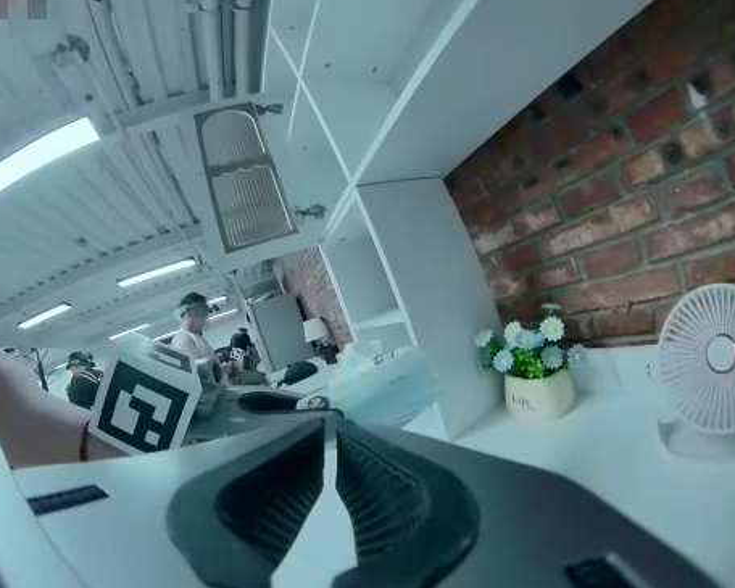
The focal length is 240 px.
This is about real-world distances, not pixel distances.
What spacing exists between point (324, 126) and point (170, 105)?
179.5 centimetres

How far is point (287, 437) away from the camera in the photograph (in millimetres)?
82

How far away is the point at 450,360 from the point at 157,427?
43.6 centimetres

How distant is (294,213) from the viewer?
0.67 metres

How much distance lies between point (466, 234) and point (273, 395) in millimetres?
488

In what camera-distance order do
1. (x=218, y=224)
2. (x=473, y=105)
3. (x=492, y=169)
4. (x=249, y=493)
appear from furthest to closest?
1. (x=218, y=224)
2. (x=492, y=169)
3. (x=473, y=105)
4. (x=249, y=493)

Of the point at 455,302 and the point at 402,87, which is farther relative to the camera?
the point at 402,87

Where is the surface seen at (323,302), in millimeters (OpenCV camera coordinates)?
(-359, 65, 1957)

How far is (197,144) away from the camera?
23.74 inches

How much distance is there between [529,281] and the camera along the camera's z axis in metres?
0.51

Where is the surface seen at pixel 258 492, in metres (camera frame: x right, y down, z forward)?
(-0.033, 0.064, 0.060)

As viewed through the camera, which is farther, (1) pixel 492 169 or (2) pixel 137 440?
(1) pixel 492 169

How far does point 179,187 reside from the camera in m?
2.08

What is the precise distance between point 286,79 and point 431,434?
3.754 feet

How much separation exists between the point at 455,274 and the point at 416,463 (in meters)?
0.45

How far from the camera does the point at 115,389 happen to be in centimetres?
9.7

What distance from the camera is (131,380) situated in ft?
0.34

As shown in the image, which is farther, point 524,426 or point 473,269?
point 473,269

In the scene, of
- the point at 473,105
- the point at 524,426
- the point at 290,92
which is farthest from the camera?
the point at 290,92

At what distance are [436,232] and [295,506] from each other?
0.48m

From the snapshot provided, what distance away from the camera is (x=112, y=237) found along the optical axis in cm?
203.5

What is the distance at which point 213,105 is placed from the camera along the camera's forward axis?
0.64 metres

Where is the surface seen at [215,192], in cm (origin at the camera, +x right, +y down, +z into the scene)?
(-43.4, -30.3, 60.0)
